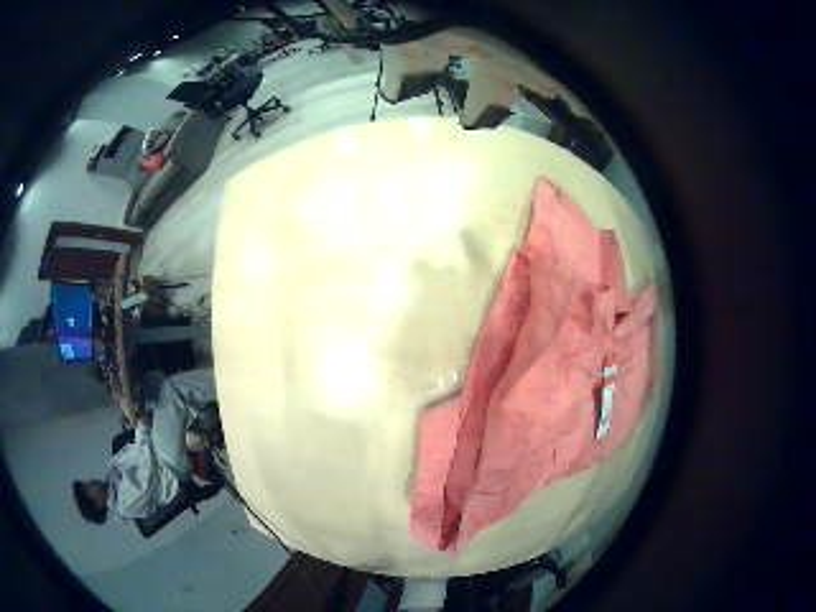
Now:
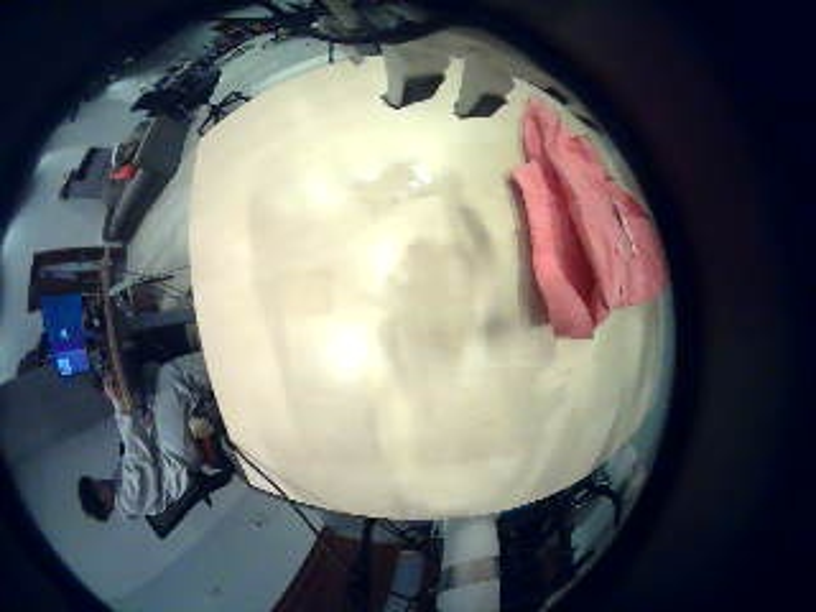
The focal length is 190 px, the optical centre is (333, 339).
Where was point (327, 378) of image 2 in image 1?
[337, 492]
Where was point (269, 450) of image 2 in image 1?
[275, 513]
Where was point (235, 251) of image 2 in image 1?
[265, 364]
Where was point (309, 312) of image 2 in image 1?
[332, 448]
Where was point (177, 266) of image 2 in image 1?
[194, 270]
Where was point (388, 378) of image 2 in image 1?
[385, 503]
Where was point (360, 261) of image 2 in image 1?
[385, 428]
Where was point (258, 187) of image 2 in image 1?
[294, 305]
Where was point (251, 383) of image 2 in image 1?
[268, 471]
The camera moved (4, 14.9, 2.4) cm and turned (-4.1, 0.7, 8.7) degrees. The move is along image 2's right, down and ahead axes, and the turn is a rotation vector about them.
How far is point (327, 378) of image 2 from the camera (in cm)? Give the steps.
In image 1: (337, 492)
Lens distortion: too large to triangulate
Depth: about 21.0 cm
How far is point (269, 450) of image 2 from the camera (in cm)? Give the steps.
In image 1: (275, 513)
Lens distortion: too large to triangulate
Depth: about 27.5 cm
